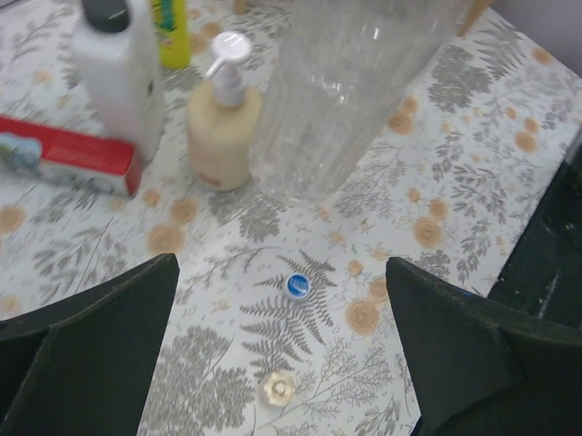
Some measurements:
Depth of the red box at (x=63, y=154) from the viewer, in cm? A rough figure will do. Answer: The red box at (x=63, y=154) sits about 35 centimeters away.
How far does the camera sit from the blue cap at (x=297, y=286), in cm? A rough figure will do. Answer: 39 centimeters from the camera.
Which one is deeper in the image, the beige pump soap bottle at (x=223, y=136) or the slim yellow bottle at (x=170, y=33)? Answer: Farther: the slim yellow bottle
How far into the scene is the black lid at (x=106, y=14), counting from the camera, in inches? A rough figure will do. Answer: Depth: 10 inches.
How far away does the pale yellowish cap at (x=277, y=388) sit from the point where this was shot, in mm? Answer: 345 millimeters.
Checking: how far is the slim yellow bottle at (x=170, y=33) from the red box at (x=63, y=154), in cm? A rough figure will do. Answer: It's about 19 centimeters.
